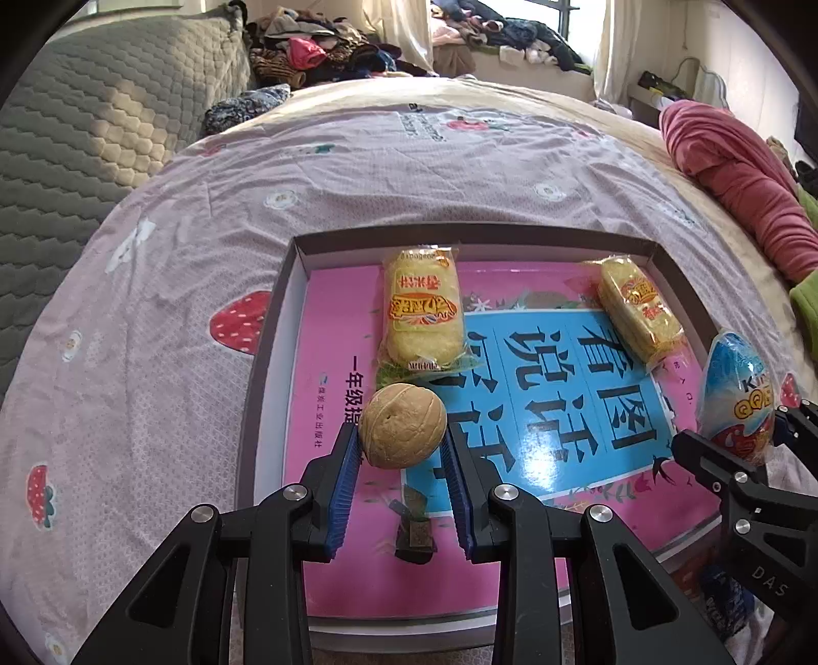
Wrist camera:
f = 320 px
Vertical direction of the small dark block at pixel x=415, y=537 from the tray at pixel x=287, y=287 in the frame: down
The answer for where the small dark block at pixel x=415, y=537 is vertically in the image relative to the walnut at pixel x=403, y=426 is down.
For the tray at pixel x=287, y=287 to get to the small dark block at pixel x=415, y=537, it must be dragged across the image to the right.
the depth move for the small dark block at pixel x=415, y=537 to reach the tray at pixel x=287, y=287, relative to the camera, is farther
the walnut at pixel x=403, y=426 is the destination; in depth from the camera, the tray at pixel x=287, y=287 goes closer
